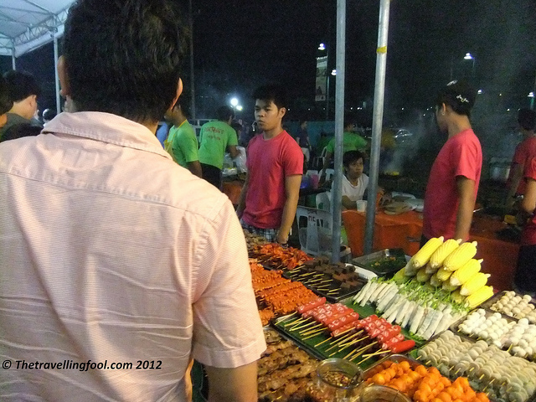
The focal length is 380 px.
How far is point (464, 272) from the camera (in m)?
2.773
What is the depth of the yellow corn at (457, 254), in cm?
278.7
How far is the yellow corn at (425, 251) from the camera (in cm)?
293.2
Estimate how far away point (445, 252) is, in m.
2.850
